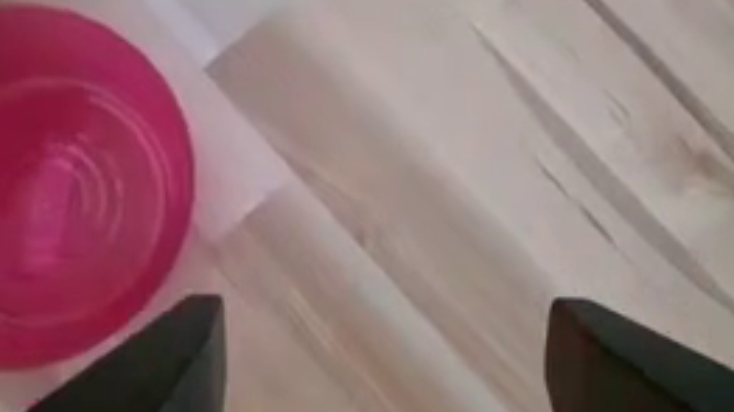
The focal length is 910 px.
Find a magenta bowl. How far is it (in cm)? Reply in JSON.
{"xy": [7, 183], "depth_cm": 32.9}
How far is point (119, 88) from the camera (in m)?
0.333
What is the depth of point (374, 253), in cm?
32.7
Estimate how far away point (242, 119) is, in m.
0.336
